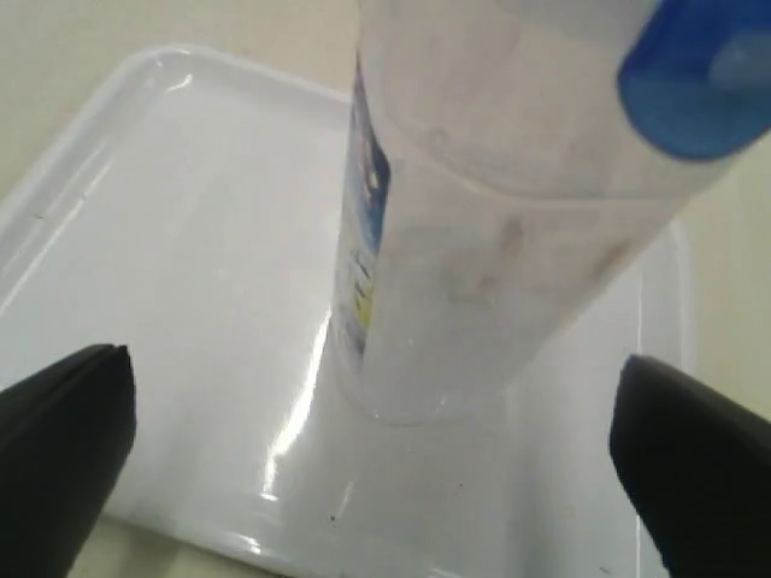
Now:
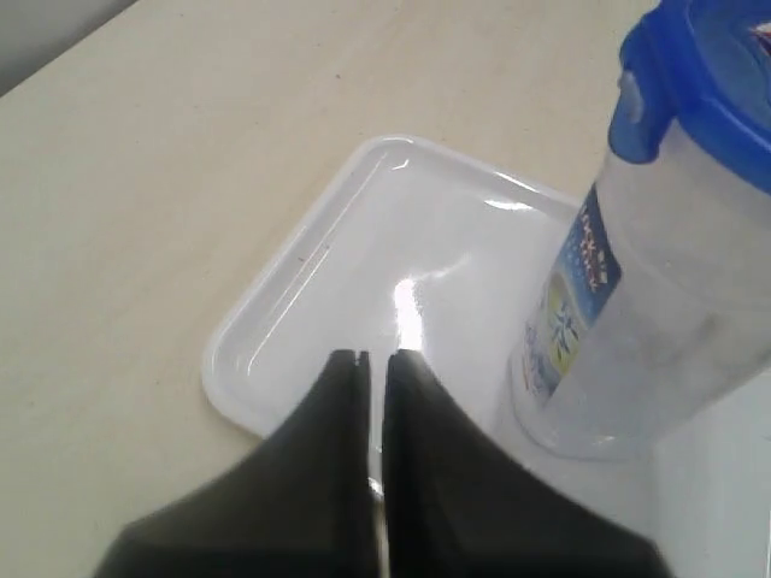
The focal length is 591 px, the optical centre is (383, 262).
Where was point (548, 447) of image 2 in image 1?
[379, 416]
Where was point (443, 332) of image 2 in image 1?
[244, 291]
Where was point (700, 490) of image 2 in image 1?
[558, 437]
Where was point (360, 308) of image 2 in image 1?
[127, 274]
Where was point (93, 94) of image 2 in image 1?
out of view
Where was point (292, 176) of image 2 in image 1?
[28, 106]
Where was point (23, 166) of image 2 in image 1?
out of view
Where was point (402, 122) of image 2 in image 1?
[186, 29]
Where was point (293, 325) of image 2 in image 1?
[25, 308]
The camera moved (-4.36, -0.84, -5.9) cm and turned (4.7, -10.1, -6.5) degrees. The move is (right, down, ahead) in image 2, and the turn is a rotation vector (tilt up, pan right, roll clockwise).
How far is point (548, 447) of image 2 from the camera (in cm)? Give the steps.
Match in image 1: (379, 416)
Lens distortion: small
Without the rotation = (379, 416) rotated by (-4.7, 10.1, 6.5) degrees = (464, 476)
Disparity in x = 464 - 548 = -84 px
Pixels from centre = 464 - 383 = 81 px
Depth = (focal length * move right - pixels from centre * move ahead) / disparity = (591 * (-4.36) - 81 * (-5.9)) / (-84) = (-2576.76 - (-477.9)) / (-84) = -2098.86 / (-84) = 25.0 cm
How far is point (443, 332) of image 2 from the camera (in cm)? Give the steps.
Match in image 1: (244, 291)
Lens distortion: small
Without the rotation = (244, 291) rotated by (-4.7, 10.1, 6.5) degrees = (345, 329)
Disparity in x = 345 - 443 = -98 px
Pixels from centre = 345 - 383 = -38 px
Depth = (focal length * move right - pixels from centre * move ahead) / disparity = (591 * (-4.36) - (-38) * (-5.9)) / (-98) = (-2576.76 - 224.2) / (-98) = -2800.96 / (-98) = 28.6 cm
